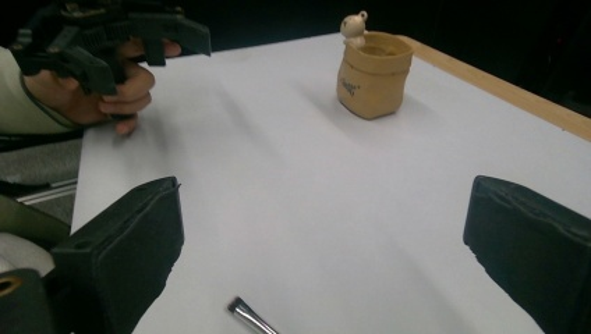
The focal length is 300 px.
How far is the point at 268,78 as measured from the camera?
1.445 feet

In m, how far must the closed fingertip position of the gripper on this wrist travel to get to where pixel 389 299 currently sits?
0.129

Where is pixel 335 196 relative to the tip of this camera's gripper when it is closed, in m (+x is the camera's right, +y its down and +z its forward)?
(0.027, 0.020, 0.154)

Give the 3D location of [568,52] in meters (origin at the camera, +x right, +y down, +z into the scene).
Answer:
(1.078, -0.454, 1.191)

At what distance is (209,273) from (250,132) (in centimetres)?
17.0

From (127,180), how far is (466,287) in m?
0.289

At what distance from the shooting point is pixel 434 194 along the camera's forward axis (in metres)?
0.271

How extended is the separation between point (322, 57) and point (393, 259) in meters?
0.377

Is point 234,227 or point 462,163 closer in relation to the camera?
point 234,227

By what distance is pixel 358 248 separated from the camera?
0.745 feet

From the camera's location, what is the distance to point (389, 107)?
354mm

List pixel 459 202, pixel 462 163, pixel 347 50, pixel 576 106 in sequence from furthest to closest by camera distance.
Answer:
pixel 576 106, pixel 347 50, pixel 462 163, pixel 459 202

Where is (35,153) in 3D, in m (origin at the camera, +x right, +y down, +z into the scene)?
(-1.143, -0.057, 1.324)

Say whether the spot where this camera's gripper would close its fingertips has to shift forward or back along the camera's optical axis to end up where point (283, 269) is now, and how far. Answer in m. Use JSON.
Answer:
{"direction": "forward", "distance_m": 0.102}

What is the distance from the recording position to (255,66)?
473 mm

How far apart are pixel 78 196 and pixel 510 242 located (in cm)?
30.5

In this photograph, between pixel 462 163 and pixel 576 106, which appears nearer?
pixel 462 163

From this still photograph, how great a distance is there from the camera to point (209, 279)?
20.8cm

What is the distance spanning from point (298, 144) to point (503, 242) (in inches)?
10.15

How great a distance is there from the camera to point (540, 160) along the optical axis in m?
0.306

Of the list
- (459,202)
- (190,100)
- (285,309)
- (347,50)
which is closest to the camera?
(285,309)

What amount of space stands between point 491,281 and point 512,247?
0.171m

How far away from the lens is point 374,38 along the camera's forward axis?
35.9 cm

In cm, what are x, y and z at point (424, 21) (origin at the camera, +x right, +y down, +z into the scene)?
(57.0, -64.1, 132.6)

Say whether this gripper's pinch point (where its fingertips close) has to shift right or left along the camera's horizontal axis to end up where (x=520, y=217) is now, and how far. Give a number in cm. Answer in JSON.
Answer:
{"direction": "right", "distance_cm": 4.3}

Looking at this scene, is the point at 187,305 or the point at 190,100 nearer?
the point at 187,305

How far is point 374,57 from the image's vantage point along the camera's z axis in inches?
12.26
